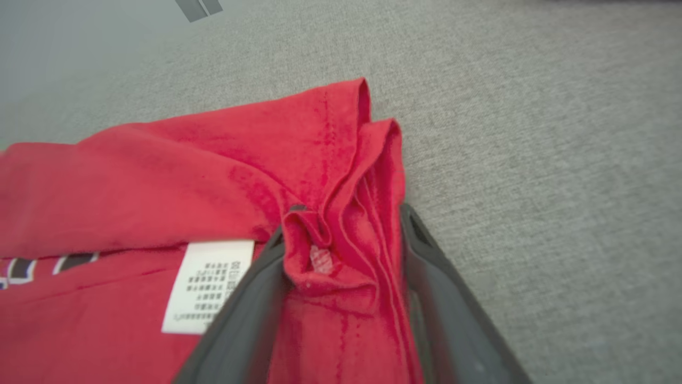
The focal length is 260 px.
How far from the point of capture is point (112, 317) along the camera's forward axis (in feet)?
0.321

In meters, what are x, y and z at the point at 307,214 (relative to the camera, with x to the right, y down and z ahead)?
(-0.012, 0.009, 0.094)

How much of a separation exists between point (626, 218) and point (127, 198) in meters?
0.197

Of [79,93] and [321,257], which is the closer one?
[321,257]

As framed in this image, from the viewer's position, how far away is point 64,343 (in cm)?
9.7

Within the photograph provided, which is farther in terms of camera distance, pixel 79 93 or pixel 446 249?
pixel 79 93

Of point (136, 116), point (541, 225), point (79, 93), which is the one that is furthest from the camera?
point (79, 93)

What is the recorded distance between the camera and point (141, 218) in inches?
4.51

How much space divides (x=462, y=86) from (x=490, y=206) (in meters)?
0.062

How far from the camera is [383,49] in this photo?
0.490 feet

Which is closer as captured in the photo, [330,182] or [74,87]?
[330,182]

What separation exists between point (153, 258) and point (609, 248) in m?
0.163

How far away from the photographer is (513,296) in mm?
78

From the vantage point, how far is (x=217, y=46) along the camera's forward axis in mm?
209

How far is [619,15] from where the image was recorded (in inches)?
4.84

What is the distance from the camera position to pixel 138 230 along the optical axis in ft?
0.366

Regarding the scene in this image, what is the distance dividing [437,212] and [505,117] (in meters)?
0.052

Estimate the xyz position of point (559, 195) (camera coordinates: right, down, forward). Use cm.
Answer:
(7.5, 0.2, 8.8)

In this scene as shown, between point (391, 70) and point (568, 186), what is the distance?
9.4 cm

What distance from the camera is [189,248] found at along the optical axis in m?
0.103

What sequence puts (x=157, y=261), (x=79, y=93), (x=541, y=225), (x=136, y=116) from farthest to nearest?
(x=79, y=93)
(x=136, y=116)
(x=157, y=261)
(x=541, y=225)

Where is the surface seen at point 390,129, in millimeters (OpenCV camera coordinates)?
(21, -25, 109)
